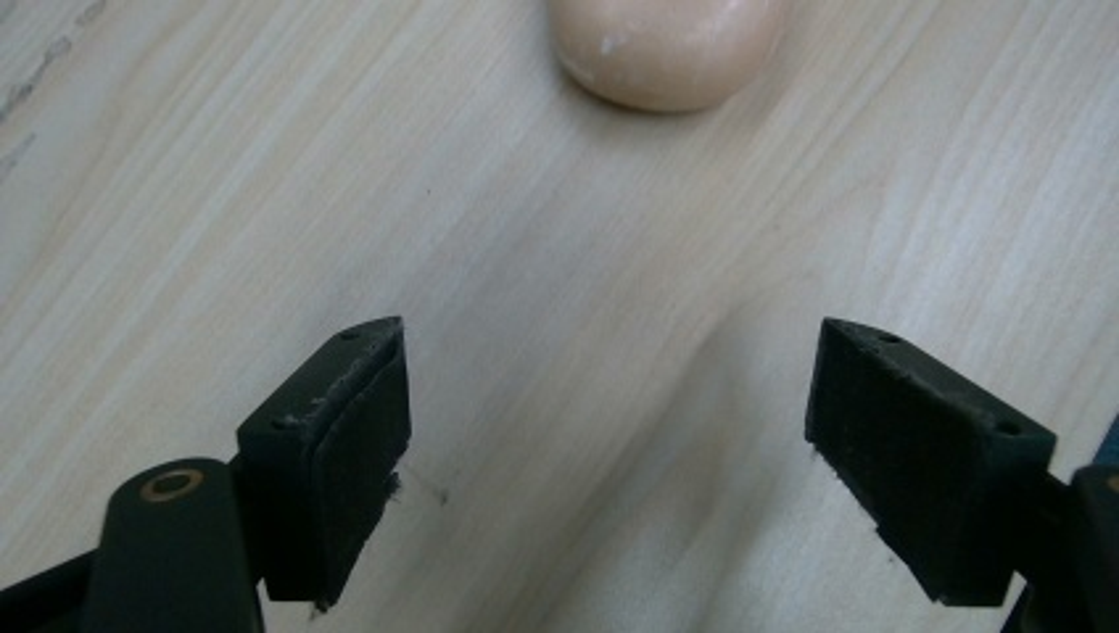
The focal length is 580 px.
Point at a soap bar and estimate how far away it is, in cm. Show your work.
Location: (663, 56)
Edge pixels: (558, 55), (769, 55)
Apparent size = 769 - 558 = 211 px
True size: about 4.7 cm
Depth = focal length * true size / apparent size = 580 * 4.7 / 211 = 12.9 cm
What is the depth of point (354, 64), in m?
0.151
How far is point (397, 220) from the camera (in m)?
0.143
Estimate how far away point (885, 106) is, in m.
0.141
